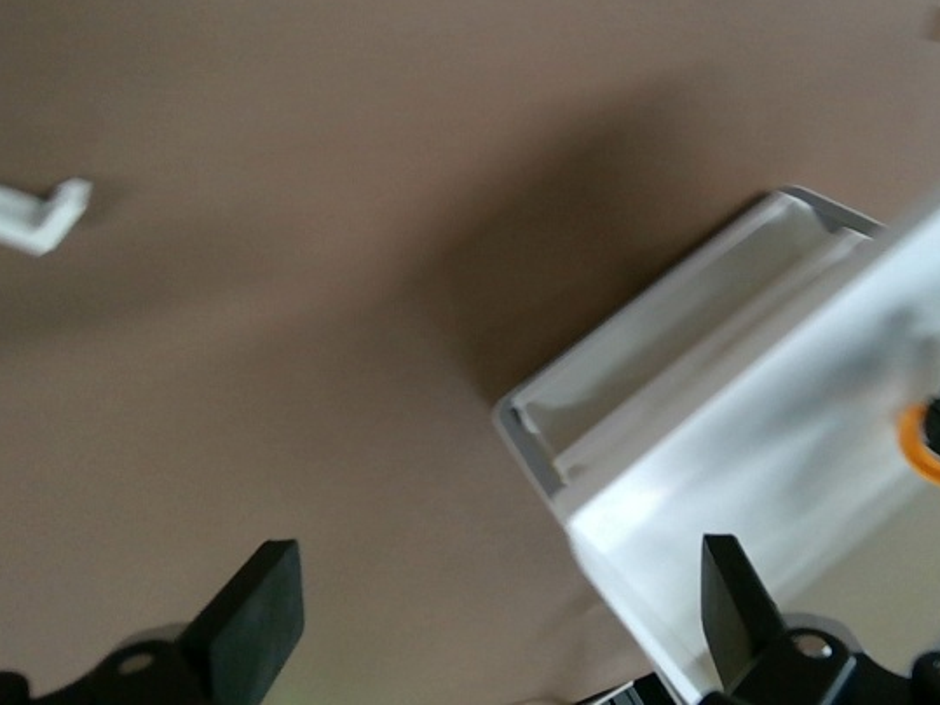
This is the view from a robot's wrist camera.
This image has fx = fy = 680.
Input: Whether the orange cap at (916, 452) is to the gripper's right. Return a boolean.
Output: true
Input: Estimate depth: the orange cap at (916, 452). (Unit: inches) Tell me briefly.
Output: Maybe 13.9 inches.
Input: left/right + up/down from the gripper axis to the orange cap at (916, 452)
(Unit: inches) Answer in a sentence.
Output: Move 8.0 inches to the right and 1.5 inches down.
